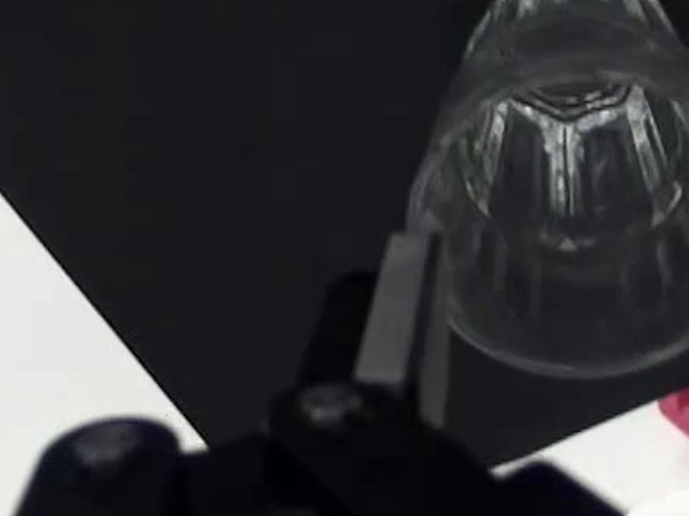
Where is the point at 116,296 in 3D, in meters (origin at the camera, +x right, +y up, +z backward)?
(-0.076, -0.012, -0.437)

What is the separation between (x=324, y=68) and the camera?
1.254 ft

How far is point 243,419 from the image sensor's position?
0.46 meters

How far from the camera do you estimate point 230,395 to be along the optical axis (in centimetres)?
45.2

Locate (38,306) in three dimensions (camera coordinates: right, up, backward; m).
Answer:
(-0.103, -0.015, -0.446)

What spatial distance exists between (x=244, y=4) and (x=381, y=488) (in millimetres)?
289

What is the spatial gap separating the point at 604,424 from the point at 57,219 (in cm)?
20.2

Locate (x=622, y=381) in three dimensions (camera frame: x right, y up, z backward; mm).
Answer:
(98, -44, -427)

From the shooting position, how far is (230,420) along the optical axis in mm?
458

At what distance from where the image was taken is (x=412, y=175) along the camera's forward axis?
397 mm

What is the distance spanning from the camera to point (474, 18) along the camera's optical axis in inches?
14.44

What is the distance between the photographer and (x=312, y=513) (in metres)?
0.11

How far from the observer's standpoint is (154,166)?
0.41m

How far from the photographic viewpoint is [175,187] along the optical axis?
412mm
